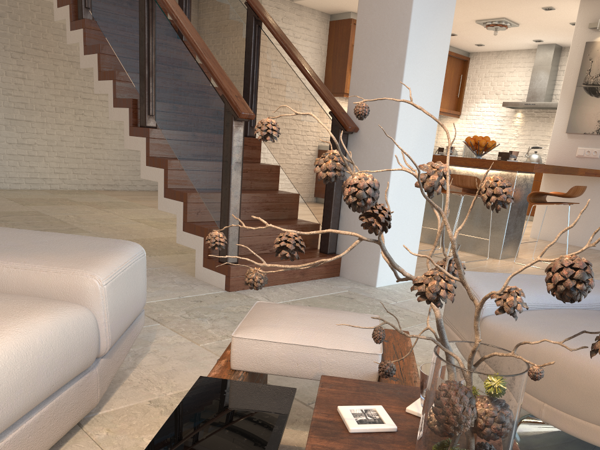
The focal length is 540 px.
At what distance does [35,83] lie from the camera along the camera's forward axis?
7.61 m

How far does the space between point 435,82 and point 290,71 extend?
1.07 m

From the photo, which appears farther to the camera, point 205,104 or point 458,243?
point 458,243

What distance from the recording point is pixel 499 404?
61cm

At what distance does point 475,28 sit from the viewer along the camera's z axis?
29.3 ft

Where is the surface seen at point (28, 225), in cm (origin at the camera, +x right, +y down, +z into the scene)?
(-245, 1, 500)

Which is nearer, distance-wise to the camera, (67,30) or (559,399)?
(559,399)

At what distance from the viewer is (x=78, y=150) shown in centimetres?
809

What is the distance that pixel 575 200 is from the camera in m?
6.80

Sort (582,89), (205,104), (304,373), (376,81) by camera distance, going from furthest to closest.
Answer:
1. (582,89)
2. (376,81)
3. (205,104)
4. (304,373)

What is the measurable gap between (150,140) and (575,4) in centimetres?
585

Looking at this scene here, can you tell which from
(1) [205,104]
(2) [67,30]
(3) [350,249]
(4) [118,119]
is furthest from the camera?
(2) [67,30]

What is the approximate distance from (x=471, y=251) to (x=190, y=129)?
10.5ft

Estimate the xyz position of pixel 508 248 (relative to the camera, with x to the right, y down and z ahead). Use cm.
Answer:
(206, 23, 538)

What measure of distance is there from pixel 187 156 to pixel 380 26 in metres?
1.47

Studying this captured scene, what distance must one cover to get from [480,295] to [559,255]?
15.4 feet

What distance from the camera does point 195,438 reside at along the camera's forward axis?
1.04m

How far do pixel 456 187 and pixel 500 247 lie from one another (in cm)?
78

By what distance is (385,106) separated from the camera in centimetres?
368

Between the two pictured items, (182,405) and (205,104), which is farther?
(205,104)

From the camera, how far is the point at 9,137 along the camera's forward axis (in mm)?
7450

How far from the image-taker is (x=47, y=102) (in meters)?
7.74

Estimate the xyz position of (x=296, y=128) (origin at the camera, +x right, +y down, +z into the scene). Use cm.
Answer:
(-3, -70, 421)
